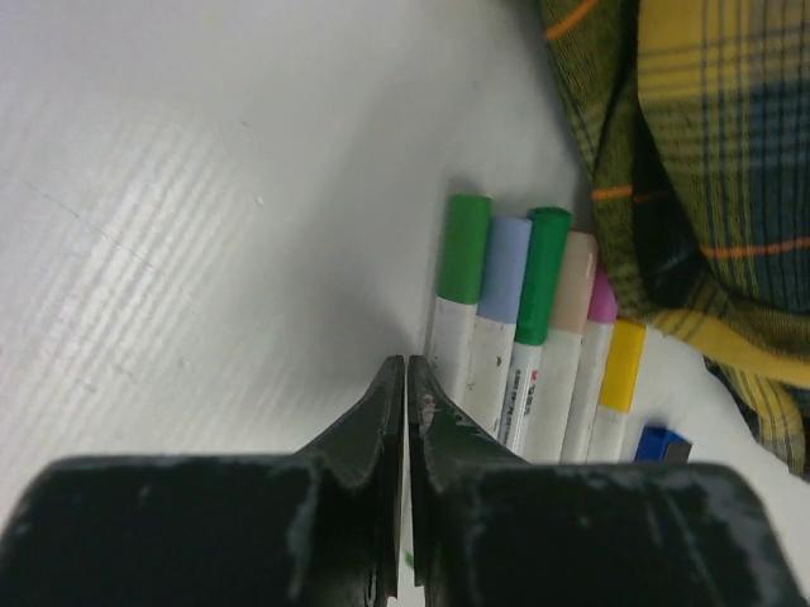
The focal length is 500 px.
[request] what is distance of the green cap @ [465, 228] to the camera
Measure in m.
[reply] 0.135
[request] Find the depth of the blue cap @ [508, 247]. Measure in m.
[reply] 0.139
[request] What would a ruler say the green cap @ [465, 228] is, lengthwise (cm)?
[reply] 3.0
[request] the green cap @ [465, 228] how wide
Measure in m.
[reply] 0.011
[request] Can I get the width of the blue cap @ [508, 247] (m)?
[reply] 0.011
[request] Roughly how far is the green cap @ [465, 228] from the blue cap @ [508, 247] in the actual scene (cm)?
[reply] 1.4
